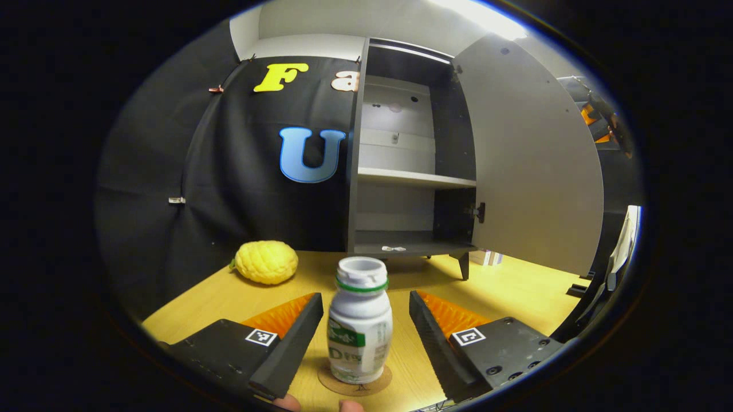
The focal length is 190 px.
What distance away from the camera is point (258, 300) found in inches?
12.90

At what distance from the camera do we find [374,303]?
0.366 ft

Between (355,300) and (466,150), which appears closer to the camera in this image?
(355,300)

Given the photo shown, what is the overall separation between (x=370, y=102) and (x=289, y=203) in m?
0.616

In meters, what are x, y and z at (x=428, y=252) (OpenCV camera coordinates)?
(0.161, 0.125, 0.428)

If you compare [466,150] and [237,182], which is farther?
[237,182]

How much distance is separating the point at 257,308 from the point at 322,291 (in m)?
0.181

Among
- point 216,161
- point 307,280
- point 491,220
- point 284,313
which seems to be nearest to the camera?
point 284,313

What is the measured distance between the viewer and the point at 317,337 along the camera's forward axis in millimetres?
248

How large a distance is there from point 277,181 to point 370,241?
51.9cm

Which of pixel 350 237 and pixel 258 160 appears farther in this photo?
pixel 258 160

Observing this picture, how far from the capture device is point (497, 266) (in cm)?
56.6

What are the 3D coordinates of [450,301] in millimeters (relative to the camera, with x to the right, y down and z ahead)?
(219, 267, 374)

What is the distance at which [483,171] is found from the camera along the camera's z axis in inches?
16.65

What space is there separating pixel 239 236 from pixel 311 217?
0.376m

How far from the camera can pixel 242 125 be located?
66.8 cm

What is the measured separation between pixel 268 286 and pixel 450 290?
0.507m

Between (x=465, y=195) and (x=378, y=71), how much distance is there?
728mm

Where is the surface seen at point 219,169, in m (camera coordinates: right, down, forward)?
(-0.693, -0.213, 0.649)

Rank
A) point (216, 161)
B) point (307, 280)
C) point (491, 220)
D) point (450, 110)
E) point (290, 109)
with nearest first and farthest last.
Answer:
point (491, 220), point (307, 280), point (450, 110), point (216, 161), point (290, 109)

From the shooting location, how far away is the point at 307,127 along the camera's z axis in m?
0.762

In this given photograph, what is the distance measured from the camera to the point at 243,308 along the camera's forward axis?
278mm

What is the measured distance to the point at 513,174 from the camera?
0.311m
